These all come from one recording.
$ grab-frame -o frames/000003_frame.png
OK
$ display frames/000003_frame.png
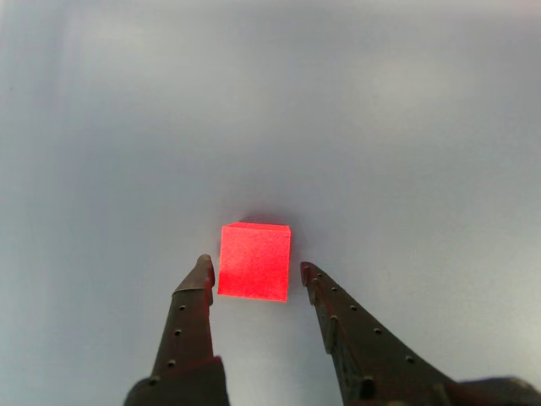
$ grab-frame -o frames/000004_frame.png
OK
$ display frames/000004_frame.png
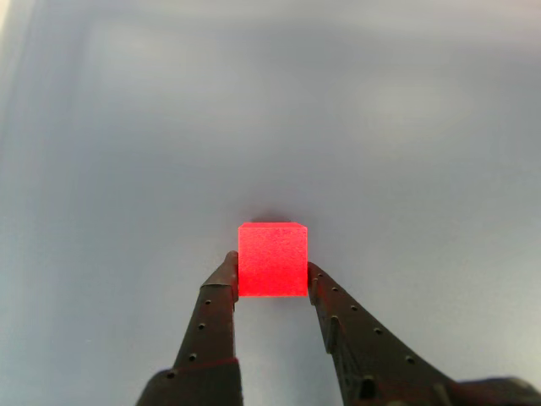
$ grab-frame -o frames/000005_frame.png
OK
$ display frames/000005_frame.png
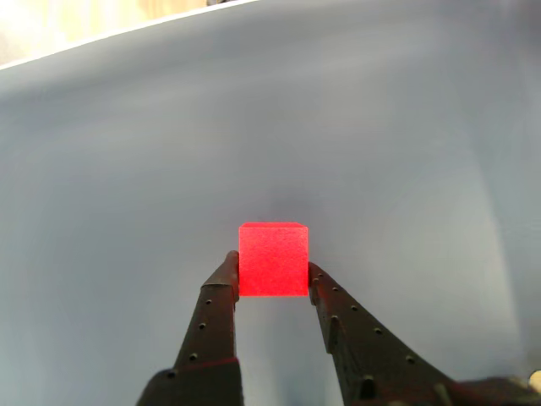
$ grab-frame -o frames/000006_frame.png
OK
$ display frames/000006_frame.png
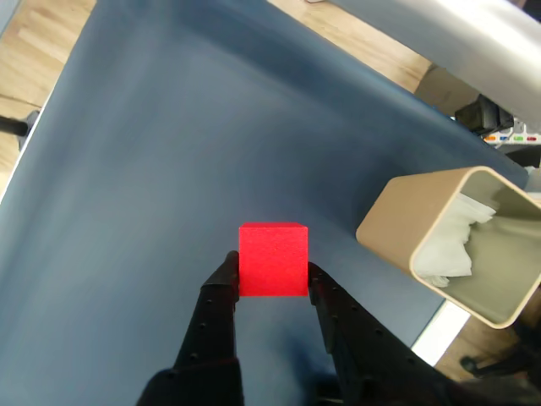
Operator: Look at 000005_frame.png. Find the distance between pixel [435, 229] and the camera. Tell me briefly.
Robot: The distance between the lens and pixel [435, 229] is 6.3in.
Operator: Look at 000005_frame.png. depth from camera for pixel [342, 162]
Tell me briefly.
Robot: Pixel [342, 162] lies at roughly 6.5in from the camera.
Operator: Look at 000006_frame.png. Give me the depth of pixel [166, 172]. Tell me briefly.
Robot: Seen from the camera, pixel [166, 172] lies at a depth of 7.2in.
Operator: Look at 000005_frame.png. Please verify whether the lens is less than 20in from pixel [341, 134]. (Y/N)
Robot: Y
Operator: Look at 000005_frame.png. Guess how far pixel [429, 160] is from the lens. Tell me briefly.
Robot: Measured from the camera, pixel [429, 160] is 6.4in away.
